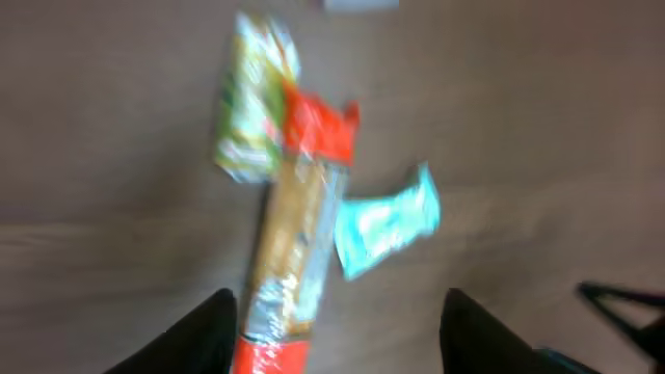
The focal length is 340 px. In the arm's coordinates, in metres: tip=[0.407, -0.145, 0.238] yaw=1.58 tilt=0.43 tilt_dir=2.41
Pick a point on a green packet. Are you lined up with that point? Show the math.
Green packet: at (266, 63)
Where the gripper would land: (257, 187)
Gap right in the image: about 0.008 m
Gap up in the image: about 0.111 m
Image right, in the arm's axes = (cos(yaw), sin(yaw)) = (cos(1.58), sin(1.58)) = (-0.009, 1.000)
Image up, in the arm's axes = (-sin(yaw), cos(yaw)) = (-1.000, -0.009)
Move = gap right * image right + gap up * image up = 0.008 * (-0.009, 1.000) + 0.111 * (-1.000, -0.009) = (-0.111, 0.007) m
Target = tip + move = (0.407, -0.145) + (-0.111, 0.007) = (0.296, -0.138) m
Distance to move = sqrt((-0.111)^2 + 0.007^2) = 0.111 m
Lined up (within 0.02 m)? 0.111 >= 0.02, so no
